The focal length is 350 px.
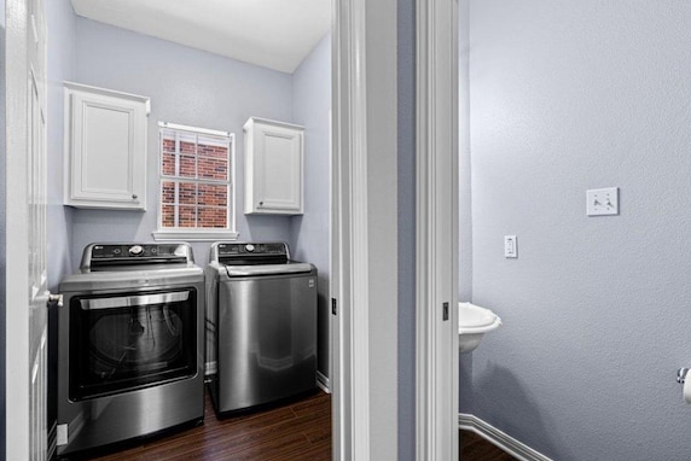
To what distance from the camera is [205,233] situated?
3.08 meters

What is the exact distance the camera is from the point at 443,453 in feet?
3.23

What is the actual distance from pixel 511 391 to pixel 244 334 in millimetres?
1643

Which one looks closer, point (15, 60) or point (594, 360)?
point (15, 60)

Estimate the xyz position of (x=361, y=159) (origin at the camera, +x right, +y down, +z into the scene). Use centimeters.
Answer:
(5, -20, 98)

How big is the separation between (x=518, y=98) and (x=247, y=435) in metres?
2.42

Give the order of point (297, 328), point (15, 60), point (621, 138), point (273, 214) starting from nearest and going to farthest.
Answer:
point (15, 60) → point (621, 138) → point (297, 328) → point (273, 214)

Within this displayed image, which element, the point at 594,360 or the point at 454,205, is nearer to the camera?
the point at 454,205

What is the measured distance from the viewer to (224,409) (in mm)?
2274

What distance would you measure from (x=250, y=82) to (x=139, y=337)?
2352 millimetres

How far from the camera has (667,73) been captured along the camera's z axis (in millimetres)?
1246

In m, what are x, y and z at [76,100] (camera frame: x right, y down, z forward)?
(-1.73, -0.84, 2.36)

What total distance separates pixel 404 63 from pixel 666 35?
103cm

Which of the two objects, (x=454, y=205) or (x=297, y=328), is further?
(x=297, y=328)

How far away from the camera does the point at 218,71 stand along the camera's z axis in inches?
125

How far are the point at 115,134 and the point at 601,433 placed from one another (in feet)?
10.6

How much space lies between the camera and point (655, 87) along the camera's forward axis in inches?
50.3

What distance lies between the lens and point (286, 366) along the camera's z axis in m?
2.49

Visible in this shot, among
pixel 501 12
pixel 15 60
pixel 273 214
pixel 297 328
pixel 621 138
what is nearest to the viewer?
pixel 15 60

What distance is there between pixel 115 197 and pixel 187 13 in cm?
143

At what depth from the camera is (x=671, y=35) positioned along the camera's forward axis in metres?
1.24

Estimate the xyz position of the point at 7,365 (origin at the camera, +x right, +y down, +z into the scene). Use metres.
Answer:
(-0.70, 0.28, 0.75)

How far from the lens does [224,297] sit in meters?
2.30
